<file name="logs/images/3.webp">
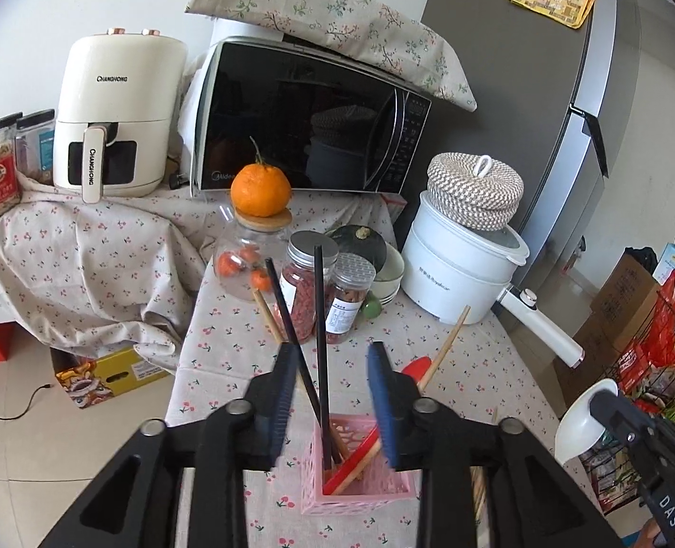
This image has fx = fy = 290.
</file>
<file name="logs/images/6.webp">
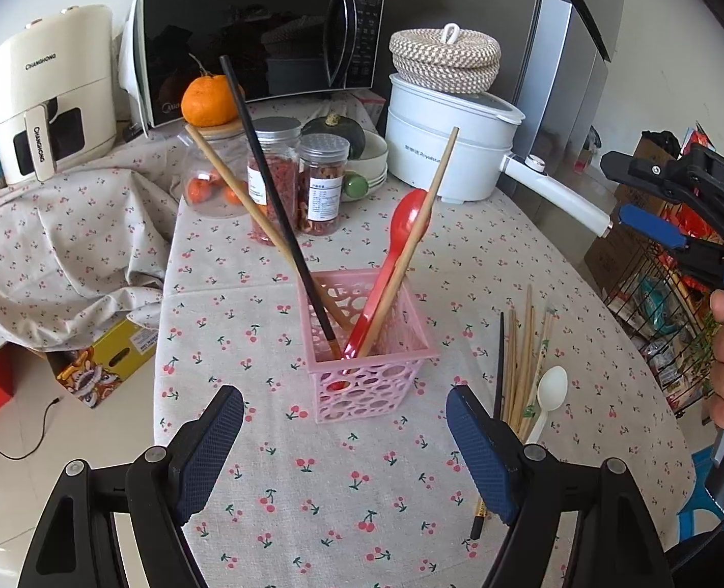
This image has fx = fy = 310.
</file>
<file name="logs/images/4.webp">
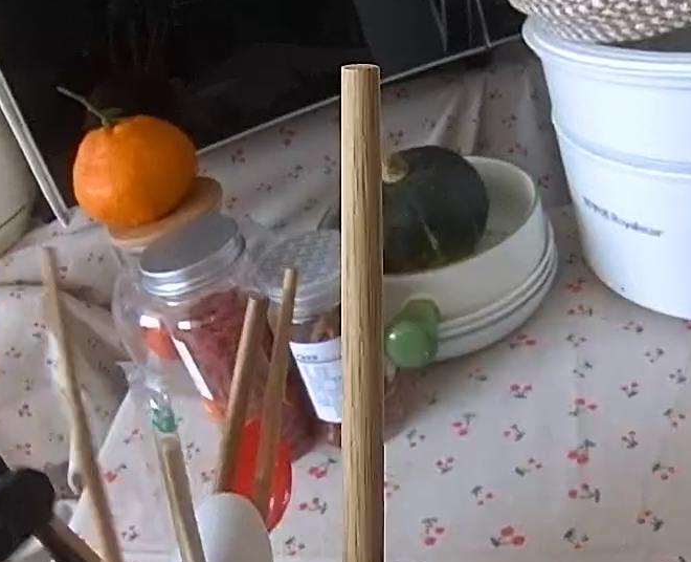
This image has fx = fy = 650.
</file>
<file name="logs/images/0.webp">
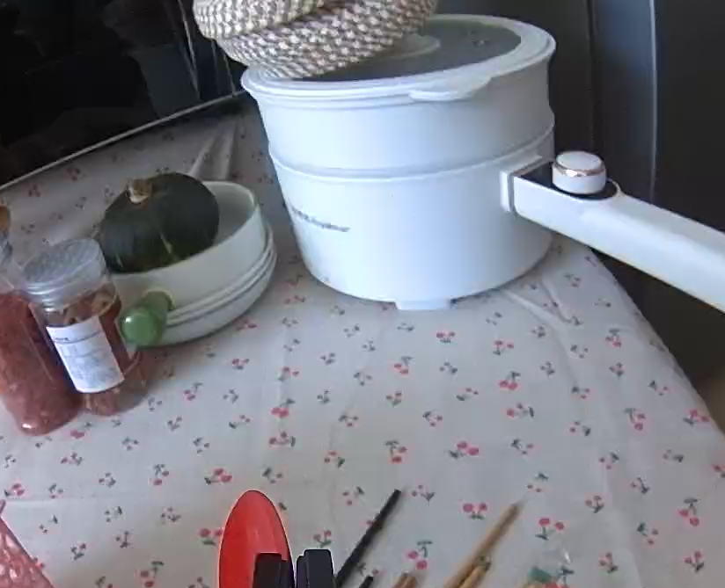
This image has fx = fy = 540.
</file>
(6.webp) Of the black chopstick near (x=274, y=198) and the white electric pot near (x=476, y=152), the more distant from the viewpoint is the white electric pot.
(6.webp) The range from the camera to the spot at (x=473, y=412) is 91 mm.
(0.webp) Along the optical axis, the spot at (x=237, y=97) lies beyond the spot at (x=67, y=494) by 277 mm.
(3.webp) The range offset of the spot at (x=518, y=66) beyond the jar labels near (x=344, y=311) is 111 mm.
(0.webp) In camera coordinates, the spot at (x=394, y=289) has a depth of 488 mm.
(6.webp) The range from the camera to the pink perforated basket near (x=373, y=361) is 174 mm.
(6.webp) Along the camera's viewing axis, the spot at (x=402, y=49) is 335 mm out.
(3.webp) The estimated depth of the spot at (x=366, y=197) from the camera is 701 mm.
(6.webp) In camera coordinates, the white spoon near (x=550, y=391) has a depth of 272 mm.
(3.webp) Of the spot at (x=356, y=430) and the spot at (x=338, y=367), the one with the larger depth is the spot at (x=338, y=367).
